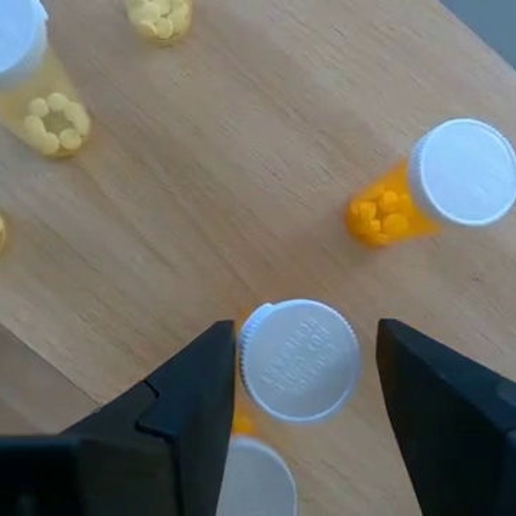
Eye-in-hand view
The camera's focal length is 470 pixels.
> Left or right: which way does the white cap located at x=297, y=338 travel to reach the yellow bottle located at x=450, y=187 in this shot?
right
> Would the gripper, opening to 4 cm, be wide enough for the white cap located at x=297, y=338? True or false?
true
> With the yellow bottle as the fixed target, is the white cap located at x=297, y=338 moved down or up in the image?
up
